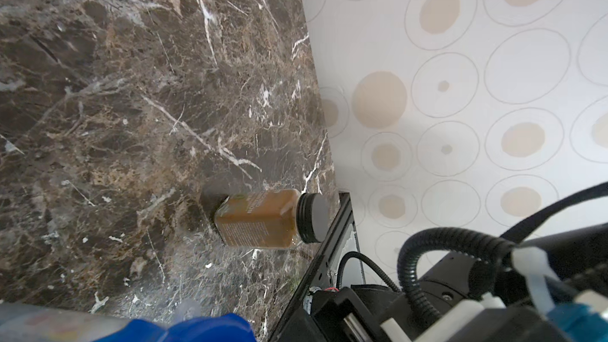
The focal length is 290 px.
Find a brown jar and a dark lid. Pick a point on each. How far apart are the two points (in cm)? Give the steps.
Brown jar: at (268, 219), depth ≈ 25.9 cm
Dark lid: at (311, 208), depth ≈ 24.4 cm
Difference across the image ≈ 3.7 cm
Depth difference = 25.9 − 24.4 = 1.5 cm
Total distance = √(difference across the image² + depth difference²) = √(3.7² + 1.5²) = 4.0 cm
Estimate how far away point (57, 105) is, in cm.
18.0
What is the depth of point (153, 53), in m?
0.241
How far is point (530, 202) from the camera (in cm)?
53.5
